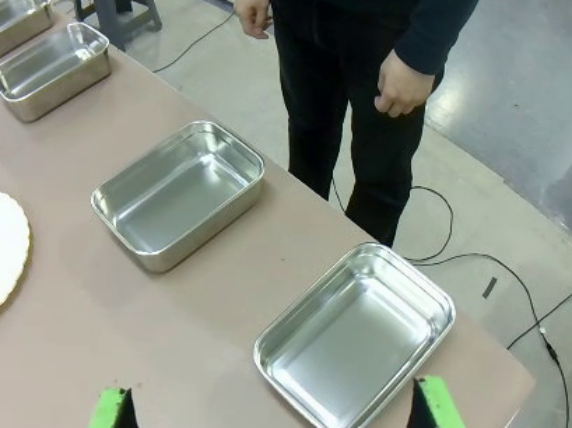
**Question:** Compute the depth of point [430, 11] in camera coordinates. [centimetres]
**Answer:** 69.3 cm

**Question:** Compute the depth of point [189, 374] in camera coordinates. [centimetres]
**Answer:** 48.6 cm

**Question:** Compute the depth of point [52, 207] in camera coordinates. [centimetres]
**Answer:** 60.8 cm

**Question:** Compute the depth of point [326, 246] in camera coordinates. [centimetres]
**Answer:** 57.8 cm

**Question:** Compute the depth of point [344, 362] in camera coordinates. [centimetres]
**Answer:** 49.9 cm

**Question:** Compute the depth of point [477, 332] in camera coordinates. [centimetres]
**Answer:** 51.6 cm

